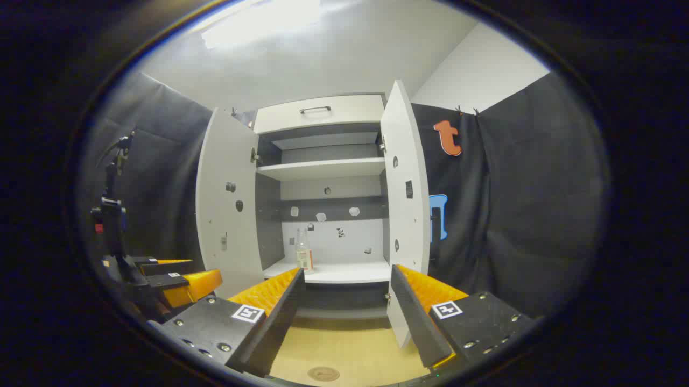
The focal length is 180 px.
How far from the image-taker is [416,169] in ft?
0.96

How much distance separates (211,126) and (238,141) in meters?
0.13

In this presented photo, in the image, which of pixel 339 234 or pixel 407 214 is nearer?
pixel 407 214

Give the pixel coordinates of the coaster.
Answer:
(322, 374)

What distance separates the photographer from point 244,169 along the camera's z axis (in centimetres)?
47.9

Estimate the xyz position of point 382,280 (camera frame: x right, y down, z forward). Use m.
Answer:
(0.135, 0.340, 0.546)

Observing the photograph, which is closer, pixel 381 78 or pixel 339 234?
pixel 339 234

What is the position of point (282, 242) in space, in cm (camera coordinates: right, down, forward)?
(-31.1, 25.0, 78.6)

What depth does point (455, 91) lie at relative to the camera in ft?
3.50

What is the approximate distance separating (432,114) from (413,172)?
91.2 cm

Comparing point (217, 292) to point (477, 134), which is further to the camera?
point (477, 134)

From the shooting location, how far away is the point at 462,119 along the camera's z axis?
891mm

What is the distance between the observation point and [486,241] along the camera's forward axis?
848 mm

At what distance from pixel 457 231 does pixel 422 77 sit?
2.03 m

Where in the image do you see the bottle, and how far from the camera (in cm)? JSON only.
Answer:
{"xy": [303, 251], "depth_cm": 57.3}

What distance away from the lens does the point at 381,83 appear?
66.64 inches

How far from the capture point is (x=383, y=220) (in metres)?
0.76

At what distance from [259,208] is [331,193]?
0.35 m

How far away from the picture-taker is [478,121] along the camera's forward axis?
885 mm
